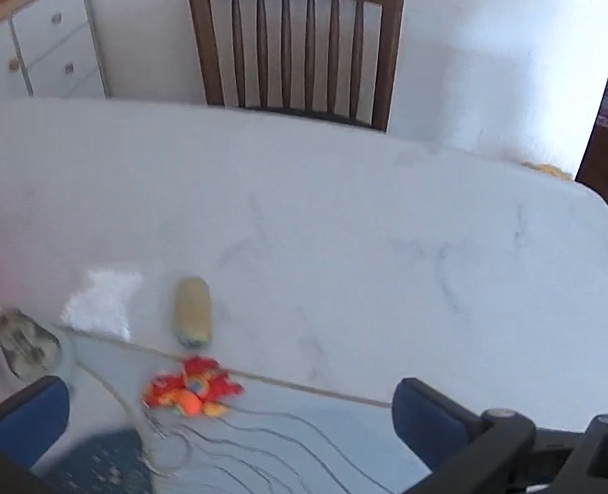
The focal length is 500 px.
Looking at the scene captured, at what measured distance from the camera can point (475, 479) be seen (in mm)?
69

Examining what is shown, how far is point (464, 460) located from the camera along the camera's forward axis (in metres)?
0.07

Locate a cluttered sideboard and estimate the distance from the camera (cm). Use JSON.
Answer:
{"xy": [6, 24], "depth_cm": 83.7}

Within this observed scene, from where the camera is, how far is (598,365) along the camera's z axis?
1.021 ft

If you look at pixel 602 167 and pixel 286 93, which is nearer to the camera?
pixel 286 93

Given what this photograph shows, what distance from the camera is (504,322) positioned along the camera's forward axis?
13.31 inches

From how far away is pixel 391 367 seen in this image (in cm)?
31.2

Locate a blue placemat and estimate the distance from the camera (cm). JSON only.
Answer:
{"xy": [279, 454], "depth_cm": 26.8}

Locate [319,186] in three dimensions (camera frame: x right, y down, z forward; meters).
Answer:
(0.014, -0.052, 0.437)

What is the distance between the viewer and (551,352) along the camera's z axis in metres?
0.32

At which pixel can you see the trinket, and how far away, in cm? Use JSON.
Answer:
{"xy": [194, 386], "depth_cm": 28.3}

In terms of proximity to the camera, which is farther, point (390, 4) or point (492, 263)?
point (390, 4)

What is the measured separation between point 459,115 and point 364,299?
97.4cm

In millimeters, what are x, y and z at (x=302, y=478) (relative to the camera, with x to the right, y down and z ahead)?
(2, 126, 259)

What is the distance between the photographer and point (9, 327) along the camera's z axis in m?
0.30

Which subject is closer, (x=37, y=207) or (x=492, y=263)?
(x=492, y=263)

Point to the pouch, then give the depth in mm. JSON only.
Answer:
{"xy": [194, 311], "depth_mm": 318}

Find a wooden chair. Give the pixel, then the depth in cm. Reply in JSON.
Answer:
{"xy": [296, 37], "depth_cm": 106.8}

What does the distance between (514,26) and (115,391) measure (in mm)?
1095

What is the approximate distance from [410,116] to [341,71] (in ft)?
0.76

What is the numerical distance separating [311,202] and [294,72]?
0.79 m

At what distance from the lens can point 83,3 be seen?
1.09 meters
